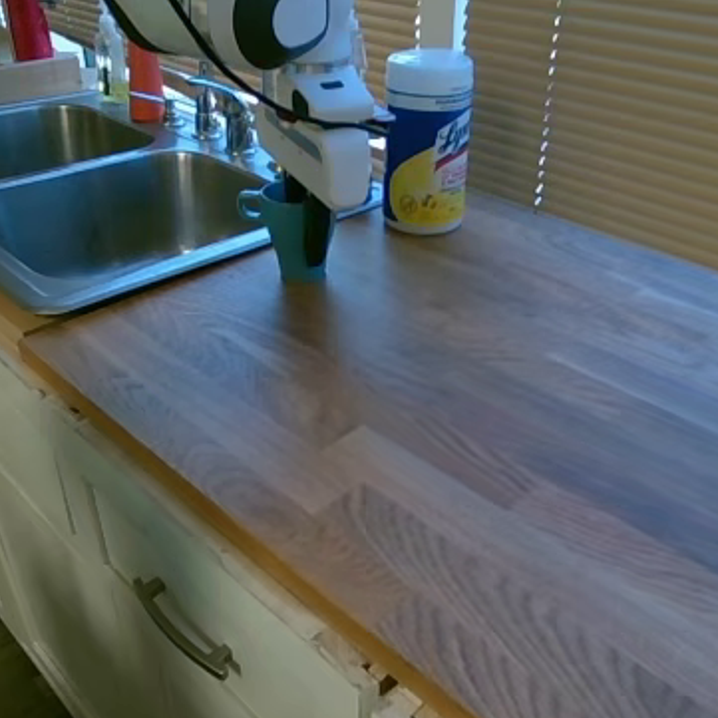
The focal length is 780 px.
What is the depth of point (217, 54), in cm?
63.8
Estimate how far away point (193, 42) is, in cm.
64.0
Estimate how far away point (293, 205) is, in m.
0.840
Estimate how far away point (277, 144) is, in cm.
81.8
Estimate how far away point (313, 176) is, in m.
0.752
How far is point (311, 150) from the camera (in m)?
0.749
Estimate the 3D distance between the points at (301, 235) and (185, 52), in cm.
25.2
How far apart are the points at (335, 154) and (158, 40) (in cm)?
17.6
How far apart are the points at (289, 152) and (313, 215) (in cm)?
6.8
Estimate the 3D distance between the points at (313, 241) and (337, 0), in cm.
23.5
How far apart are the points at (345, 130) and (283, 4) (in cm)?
12.9
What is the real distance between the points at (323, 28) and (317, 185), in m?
0.146
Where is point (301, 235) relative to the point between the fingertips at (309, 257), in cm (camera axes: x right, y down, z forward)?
-0.9, -2.4, 0.1
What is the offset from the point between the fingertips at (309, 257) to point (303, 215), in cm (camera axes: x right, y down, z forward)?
-0.6, -4.4, -1.1
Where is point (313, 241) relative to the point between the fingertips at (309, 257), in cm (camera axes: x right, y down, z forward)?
0.8, -1.1, -4.8
